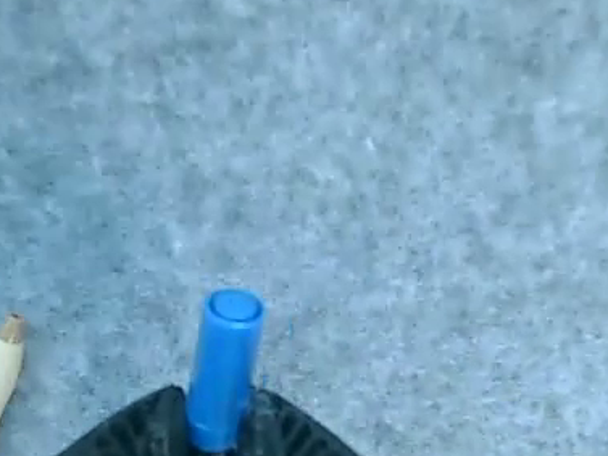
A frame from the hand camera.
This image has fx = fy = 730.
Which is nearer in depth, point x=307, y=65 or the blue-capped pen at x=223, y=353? the blue-capped pen at x=223, y=353
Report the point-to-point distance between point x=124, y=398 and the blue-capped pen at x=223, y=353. about 66 millimetres
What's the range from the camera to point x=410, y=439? about 170 millimetres
